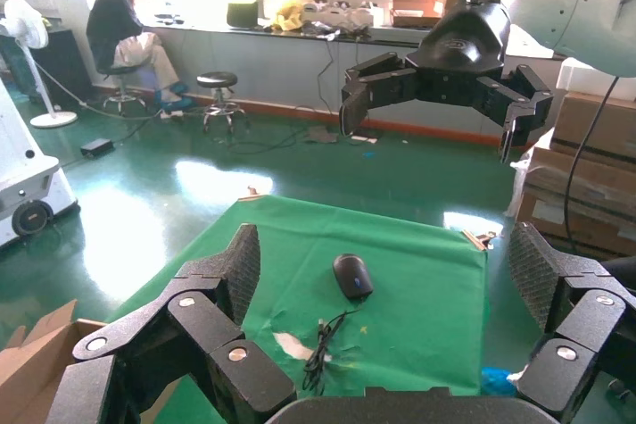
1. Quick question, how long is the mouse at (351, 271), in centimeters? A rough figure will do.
9
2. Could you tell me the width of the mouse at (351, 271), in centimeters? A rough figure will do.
6
